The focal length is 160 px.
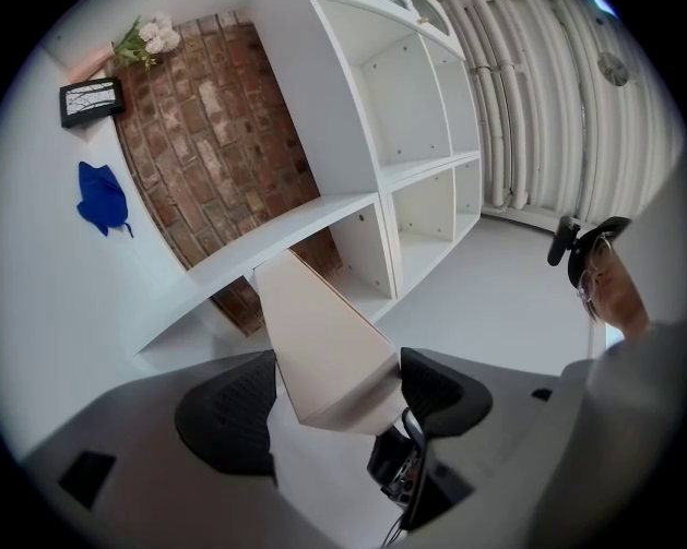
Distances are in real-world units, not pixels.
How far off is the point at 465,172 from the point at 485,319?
64.9 centimetres

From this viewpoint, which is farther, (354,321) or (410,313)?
(410,313)

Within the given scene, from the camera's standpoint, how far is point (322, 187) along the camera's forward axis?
416 mm

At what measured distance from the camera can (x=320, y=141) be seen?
0.305m

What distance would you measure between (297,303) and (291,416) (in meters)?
0.709

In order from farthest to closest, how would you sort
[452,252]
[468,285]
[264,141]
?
[452,252] → [468,285] → [264,141]

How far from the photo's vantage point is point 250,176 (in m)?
0.384

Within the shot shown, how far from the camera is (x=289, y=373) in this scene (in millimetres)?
79

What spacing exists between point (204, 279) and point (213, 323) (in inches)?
10.93

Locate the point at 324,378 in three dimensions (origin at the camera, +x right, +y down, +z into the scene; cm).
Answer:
(-0.9, 5.2, 7.4)

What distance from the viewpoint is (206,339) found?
347 mm

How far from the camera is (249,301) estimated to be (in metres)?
0.514

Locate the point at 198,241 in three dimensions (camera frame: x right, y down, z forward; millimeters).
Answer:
(-400, -90, 363)

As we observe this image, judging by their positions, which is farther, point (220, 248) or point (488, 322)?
point (488, 322)

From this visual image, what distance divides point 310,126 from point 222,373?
0.448m

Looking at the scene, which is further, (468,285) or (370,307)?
(468,285)

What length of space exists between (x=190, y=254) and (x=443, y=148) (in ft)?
2.536

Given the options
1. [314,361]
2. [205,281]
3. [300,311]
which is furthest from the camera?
[205,281]

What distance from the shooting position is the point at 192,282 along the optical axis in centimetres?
22.3

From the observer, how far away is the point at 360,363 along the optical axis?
0.076 meters

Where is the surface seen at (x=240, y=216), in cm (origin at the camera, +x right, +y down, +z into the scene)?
(-29.1, -16.4, 40.9)

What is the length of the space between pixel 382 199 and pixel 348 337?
0.265 metres

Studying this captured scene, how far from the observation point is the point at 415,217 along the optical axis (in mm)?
593
